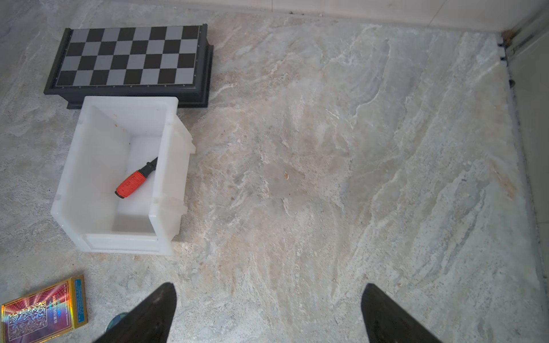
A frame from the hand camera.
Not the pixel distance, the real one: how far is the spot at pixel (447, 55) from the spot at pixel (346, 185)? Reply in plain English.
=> ~12.1 in
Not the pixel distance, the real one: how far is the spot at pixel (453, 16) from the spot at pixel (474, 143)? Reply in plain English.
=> ~9.1 in
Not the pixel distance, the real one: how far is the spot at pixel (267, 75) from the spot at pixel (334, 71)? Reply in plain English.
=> ~4.8 in
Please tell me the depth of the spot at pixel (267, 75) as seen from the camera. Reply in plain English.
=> The spot at pixel (267, 75) sits about 13.9 in away.
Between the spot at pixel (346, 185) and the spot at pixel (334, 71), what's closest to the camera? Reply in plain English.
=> The spot at pixel (346, 185) is nearer the lens.
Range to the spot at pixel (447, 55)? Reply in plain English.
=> Its depth is about 13.7 in.
